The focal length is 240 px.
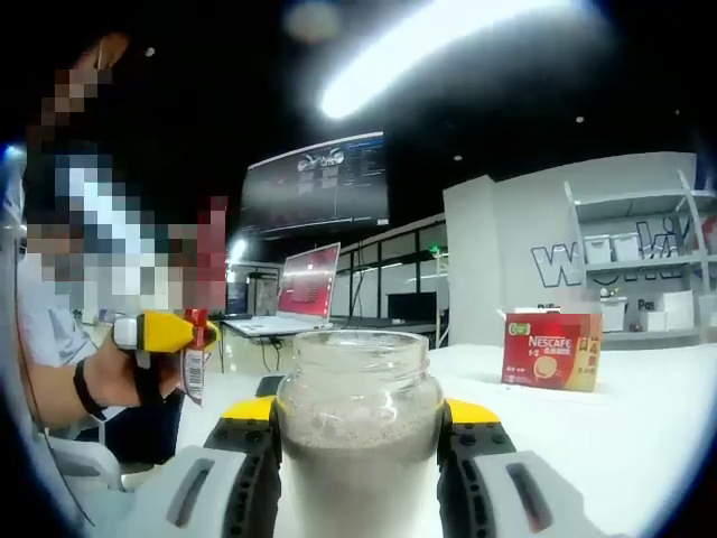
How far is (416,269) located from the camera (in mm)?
4131

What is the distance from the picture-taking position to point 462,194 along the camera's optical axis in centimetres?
266.8

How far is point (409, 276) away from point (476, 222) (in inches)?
74.62

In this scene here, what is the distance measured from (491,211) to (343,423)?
290.9 cm

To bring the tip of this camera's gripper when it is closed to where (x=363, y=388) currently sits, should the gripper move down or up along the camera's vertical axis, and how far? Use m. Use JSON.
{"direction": "up", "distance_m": 0.022}

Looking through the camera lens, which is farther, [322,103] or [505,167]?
[505,167]

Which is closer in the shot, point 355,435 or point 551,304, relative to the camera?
point 355,435

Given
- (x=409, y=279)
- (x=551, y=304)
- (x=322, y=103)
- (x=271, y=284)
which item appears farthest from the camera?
(x=271, y=284)

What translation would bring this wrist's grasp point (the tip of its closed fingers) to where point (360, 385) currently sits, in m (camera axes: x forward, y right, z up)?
(-0.050, -0.012, 0.023)

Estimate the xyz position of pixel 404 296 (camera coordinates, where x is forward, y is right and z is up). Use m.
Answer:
(3.813, 0.714, -0.095)

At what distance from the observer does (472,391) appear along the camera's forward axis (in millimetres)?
443

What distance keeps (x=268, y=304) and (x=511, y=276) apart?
5256 mm

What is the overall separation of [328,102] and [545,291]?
275.8 cm

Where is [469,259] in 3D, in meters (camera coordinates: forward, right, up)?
(2.574, 1.286, 0.369)

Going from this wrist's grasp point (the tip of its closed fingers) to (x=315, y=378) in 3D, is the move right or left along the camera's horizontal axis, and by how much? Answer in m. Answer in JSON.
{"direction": "left", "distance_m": 0.028}

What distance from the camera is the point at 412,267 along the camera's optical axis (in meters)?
4.192

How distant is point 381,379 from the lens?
0.079 meters

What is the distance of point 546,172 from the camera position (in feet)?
6.158

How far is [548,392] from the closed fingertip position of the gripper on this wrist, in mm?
468

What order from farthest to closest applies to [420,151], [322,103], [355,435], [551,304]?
[420,151] > [551,304] > [322,103] > [355,435]

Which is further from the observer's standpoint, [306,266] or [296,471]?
[306,266]

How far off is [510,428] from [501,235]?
105.95 inches

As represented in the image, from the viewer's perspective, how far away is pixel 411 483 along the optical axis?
0.071 meters

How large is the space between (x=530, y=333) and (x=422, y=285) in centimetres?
364.2

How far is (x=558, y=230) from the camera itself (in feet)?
6.065

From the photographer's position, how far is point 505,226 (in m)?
2.386

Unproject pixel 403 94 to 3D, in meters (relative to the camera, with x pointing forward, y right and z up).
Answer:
(1.507, 0.372, 1.709)
